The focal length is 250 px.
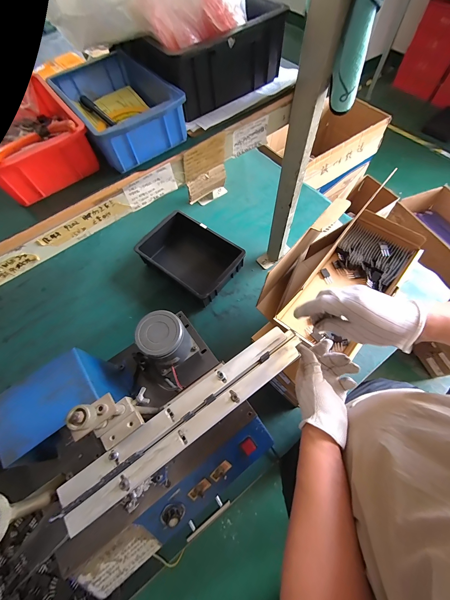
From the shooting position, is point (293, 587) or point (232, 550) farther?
point (232, 550)

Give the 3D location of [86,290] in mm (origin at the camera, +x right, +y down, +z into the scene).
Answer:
(-441, -30, 789)

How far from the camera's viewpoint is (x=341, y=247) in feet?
1.94

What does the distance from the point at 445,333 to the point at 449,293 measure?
1.964 ft

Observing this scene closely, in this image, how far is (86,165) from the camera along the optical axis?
1.137 ft

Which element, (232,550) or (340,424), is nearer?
(340,424)

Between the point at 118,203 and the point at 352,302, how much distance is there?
362 mm

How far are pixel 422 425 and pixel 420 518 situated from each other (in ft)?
0.31

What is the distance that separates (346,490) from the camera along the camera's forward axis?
301 mm

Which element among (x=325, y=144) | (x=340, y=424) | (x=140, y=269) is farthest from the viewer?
(x=325, y=144)

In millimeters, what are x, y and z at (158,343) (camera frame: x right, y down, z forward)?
(-103, 67, 383)

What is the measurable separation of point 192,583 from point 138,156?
1.52 m

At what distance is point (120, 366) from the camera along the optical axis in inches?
19.28

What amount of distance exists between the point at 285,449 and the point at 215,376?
0.37 meters

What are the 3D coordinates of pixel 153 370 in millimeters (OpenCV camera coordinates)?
(-138, 136, 479)

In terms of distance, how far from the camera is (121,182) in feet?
1.16

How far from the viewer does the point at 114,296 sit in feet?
2.55

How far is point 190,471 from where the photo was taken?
1.406 ft

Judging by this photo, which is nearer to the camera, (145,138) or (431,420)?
(431,420)

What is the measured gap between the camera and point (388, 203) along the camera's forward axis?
1.50 meters

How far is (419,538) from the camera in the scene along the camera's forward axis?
199mm

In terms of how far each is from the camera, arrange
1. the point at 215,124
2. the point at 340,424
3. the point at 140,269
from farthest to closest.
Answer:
the point at 140,269, the point at 215,124, the point at 340,424

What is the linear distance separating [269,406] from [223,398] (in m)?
0.33
